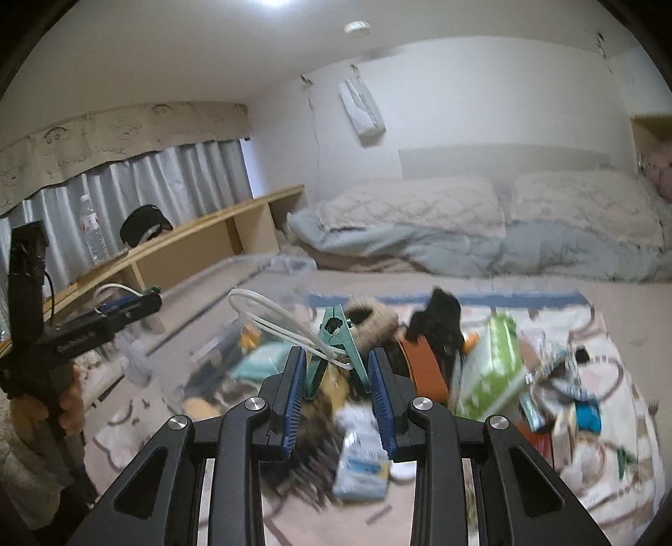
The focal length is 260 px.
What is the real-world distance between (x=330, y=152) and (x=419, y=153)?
1.536 ft

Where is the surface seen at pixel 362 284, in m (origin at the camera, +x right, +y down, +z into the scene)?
(0.079, -0.015, 0.844)

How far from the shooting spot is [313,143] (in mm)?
1244

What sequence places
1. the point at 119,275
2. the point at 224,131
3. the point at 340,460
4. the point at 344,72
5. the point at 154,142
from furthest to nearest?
the point at 224,131
the point at 344,72
the point at 154,142
the point at 119,275
the point at 340,460

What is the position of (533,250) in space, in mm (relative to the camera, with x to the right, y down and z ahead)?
(585, -116, 610)

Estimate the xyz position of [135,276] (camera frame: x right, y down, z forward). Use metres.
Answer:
(-0.609, -0.035, 0.602)

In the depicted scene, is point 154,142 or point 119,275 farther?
point 154,142

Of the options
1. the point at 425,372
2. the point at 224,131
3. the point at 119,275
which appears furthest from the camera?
the point at 224,131

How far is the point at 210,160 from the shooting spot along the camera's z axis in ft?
3.700

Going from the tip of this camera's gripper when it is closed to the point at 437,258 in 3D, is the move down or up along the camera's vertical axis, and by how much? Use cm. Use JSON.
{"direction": "up", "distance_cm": 13.0}

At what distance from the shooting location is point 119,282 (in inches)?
23.93

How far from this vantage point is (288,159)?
4.412 feet

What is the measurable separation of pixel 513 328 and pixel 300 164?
134.6cm

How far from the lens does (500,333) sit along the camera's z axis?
317mm

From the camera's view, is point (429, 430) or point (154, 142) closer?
point (429, 430)

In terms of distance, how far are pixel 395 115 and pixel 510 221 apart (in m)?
0.752

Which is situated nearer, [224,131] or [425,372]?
[425,372]

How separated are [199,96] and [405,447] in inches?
59.56

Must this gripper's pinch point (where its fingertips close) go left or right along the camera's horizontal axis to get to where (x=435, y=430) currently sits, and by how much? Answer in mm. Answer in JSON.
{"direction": "right", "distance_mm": 28}

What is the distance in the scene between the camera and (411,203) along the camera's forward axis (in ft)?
2.778

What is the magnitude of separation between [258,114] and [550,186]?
1.541 metres

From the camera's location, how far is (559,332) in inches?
14.76

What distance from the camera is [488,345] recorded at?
0.304 meters

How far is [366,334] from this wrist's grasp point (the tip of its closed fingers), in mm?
289

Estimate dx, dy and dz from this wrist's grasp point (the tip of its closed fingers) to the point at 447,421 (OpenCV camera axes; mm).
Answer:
(32, 5, -62)

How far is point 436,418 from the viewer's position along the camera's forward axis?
6.9 cm

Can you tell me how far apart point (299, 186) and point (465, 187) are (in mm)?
908
